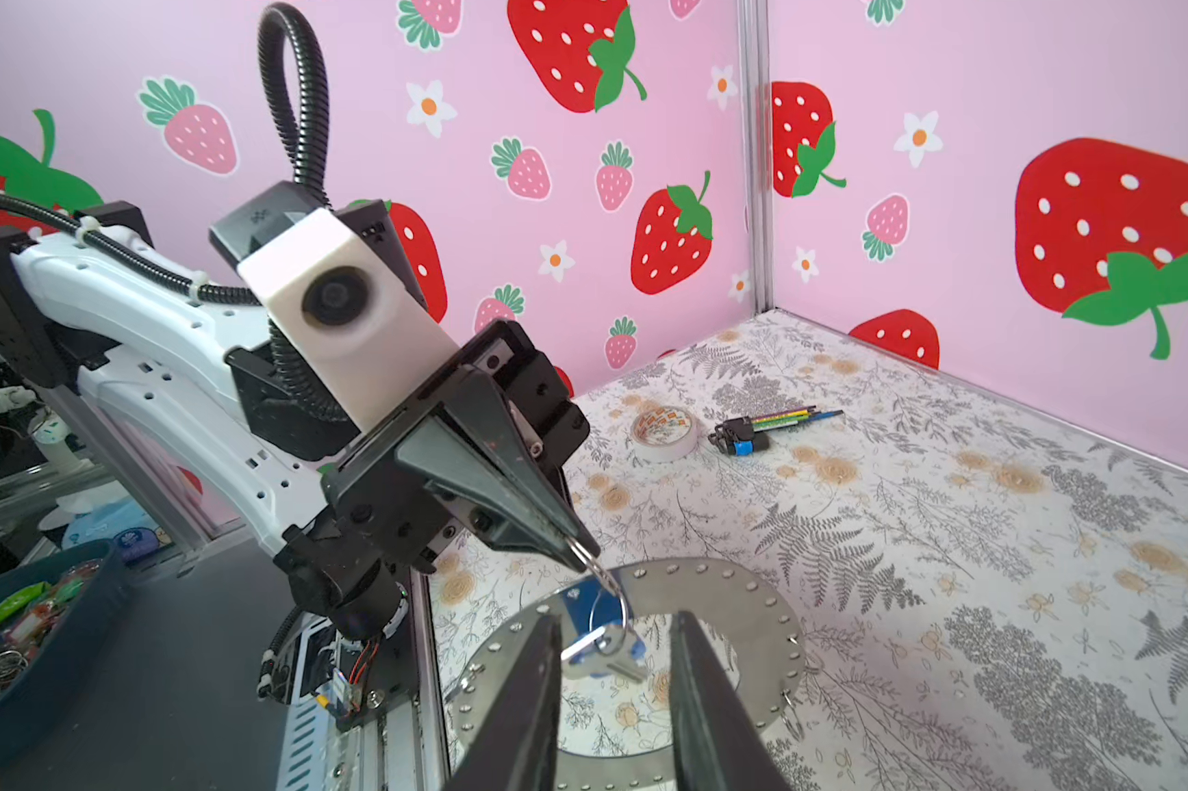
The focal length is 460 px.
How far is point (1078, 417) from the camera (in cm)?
54.2
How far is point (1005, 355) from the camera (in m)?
0.591
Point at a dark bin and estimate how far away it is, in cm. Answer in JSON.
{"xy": [68, 647], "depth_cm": 49.7}
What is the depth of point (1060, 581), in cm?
39.0
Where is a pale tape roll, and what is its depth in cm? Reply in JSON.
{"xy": [661, 430], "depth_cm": 64.3}
